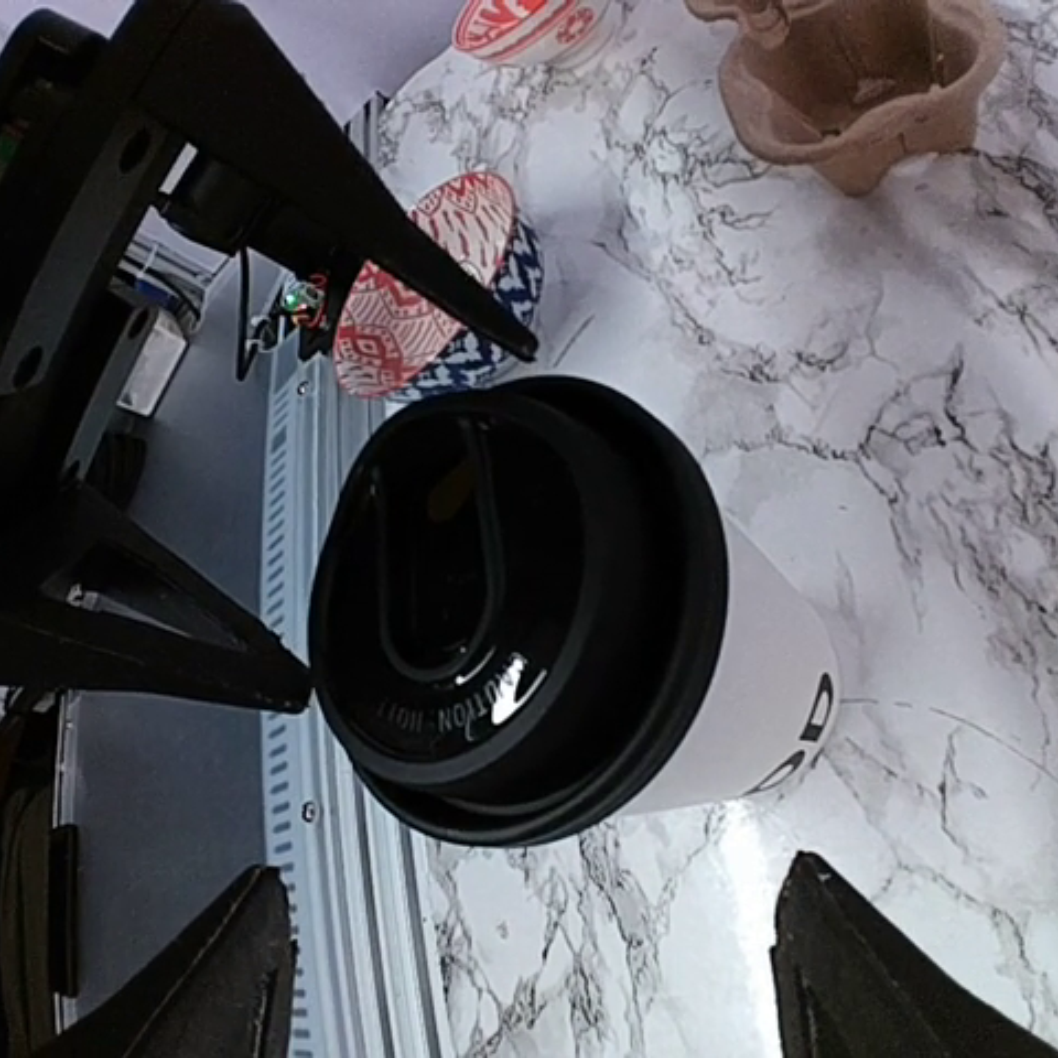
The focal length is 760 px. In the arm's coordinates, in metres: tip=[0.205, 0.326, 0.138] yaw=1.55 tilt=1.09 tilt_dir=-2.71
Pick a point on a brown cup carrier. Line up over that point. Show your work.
Brown cup carrier: at (836, 87)
Spot straight below the gripper: (833, 875)
Offset right in the image ≈ 0.071 m
Offset up in the image ≈ 0.278 m
Image right, in the arm's axes = (cos(yaw), sin(yaw)) = (cos(1.55), sin(1.55)) = (0.021, 1.000)
Image up, in the arm's axes = (-sin(yaw), cos(yaw)) = (-1.000, 0.021)
Move = offset right * image right + offset up * image up = 0.071 * (0.021, 1.000) + 0.278 * (-1.000, 0.021) = (-0.277, 0.077) m
Target = tip + move = (0.205, 0.326) + (-0.277, 0.077) = (-0.072, 0.403) m
Length of the move = sqrt((-0.277)^2 + 0.077^2) = 0.288 m
Already lined up (within 0.02 m)? 0.288 >= 0.02, so no
